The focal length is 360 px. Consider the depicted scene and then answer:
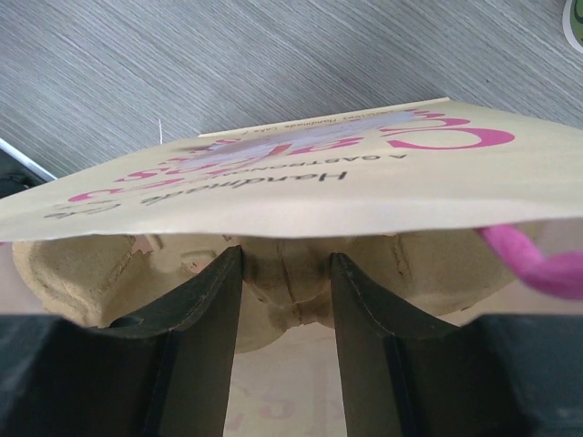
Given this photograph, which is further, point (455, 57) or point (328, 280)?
point (455, 57)

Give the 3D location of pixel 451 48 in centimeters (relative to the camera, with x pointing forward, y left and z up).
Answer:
(26.9, -12.0, 12.9)

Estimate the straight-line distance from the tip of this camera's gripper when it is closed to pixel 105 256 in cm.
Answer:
8.5

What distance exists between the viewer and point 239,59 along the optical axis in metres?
0.29

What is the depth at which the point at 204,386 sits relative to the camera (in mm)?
77

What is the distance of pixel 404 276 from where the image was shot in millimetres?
170

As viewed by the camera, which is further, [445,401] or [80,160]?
[80,160]

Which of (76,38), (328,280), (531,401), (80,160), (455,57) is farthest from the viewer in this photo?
(80,160)

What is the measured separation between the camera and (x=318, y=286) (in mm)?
147

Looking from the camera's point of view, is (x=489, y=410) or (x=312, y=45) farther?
(x=312, y=45)

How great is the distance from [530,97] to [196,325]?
0.993ft

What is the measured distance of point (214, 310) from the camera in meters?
0.09

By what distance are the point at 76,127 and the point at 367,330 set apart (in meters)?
0.35

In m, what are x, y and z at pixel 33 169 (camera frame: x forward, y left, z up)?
(0.347, 0.255, 0.048)

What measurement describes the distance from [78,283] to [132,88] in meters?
0.22

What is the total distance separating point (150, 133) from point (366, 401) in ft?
1.01

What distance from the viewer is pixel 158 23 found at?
0.965 feet

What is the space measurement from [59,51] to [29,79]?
4.2 centimetres

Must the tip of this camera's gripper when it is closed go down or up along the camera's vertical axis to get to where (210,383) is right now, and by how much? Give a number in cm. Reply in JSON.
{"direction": "down", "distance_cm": 2.1}

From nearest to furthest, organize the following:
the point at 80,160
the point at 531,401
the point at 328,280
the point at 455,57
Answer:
the point at 531,401 → the point at 328,280 → the point at 455,57 → the point at 80,160

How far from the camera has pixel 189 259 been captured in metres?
0.18

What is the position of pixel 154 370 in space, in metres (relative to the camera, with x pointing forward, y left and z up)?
(0.051, 0.020, -0.022)

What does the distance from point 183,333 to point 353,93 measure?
26.1 centimetres

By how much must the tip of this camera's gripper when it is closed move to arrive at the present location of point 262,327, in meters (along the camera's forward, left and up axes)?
(0.001, 0.010, -0.028)

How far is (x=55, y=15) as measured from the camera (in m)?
0.30

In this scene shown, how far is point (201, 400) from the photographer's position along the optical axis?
76mm

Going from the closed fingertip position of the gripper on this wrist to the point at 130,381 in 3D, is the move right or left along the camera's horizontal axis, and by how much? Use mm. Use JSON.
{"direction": "left", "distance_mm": 20}
